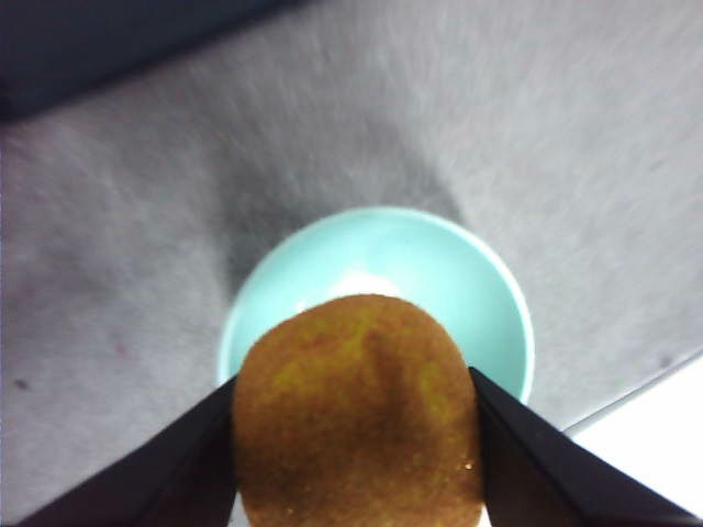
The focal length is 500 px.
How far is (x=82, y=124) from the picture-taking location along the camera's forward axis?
21.5cm

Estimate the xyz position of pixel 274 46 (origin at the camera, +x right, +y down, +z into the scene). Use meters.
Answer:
(-0.039, -0.099, 0.227)

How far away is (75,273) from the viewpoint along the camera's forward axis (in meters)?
0.22

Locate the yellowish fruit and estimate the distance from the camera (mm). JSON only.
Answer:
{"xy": [357, 417], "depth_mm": 88}

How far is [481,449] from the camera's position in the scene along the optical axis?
0.340ft

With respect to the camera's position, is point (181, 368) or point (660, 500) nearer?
point (660, 500)

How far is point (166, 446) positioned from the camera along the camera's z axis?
0.285 ft

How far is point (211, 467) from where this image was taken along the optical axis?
0.09m

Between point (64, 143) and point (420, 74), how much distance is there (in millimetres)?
162

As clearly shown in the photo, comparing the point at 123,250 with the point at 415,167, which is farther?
the point at 415,167

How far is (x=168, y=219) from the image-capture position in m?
0.22

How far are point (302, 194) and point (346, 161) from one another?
0.03 metres

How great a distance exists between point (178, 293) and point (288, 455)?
15.8 centimetres

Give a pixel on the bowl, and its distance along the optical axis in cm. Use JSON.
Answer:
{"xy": [483, 286], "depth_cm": 21.4}

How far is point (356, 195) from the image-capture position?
0.24 meters

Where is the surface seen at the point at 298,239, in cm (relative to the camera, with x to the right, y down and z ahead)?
(-2.5, -1.0, 20.3)

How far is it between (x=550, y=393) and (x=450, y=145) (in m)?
0.14

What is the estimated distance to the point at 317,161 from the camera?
234mm
